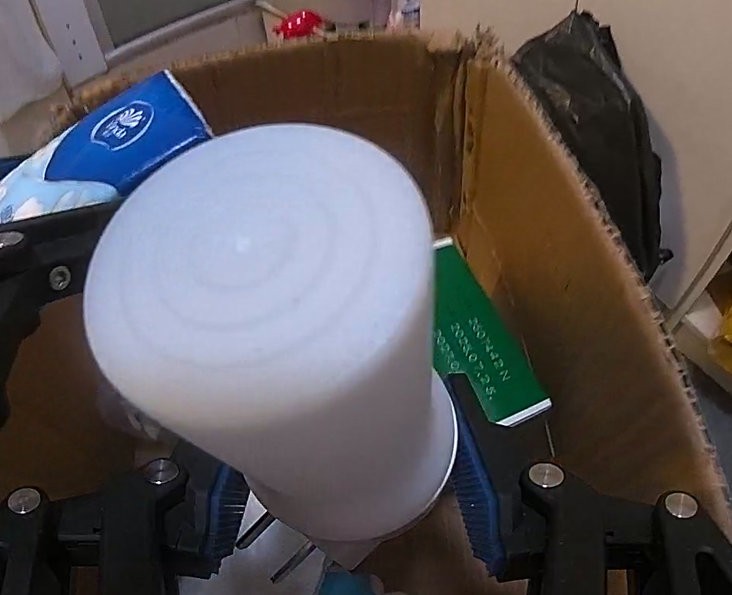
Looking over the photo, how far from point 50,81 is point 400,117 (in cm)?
112.1

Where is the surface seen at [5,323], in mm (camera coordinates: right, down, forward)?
(-57, 5, 60)

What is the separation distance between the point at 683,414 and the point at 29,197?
0.18m

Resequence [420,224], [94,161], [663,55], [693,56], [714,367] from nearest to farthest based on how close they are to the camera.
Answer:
[420,224] < [94,161] < [693,56] < [663,55] < [714,367]

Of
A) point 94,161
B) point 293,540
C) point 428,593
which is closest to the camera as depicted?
point 94,161

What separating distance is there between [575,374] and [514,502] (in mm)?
94

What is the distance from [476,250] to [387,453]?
0.734 ft

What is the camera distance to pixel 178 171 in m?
0.06

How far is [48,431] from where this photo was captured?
173mm

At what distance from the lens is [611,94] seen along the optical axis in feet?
1.56

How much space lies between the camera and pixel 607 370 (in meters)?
0.13

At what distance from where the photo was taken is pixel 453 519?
0.21 metres

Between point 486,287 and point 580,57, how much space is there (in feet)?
1.39

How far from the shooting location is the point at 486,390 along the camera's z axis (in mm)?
170

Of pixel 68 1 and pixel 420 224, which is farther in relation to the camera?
pixel 68 1

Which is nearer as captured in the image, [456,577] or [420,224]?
[420,224]

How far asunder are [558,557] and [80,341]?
22.8cm

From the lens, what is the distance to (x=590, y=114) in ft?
1.66

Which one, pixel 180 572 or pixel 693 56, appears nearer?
pixel 180 572

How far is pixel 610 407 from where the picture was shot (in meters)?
0.13

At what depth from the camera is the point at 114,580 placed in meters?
0.05

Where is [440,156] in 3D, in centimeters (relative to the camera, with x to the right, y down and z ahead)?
(4.2, -7.9, 25.9)

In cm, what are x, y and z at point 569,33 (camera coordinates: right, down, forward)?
(26.4, -33.1, 49.8)
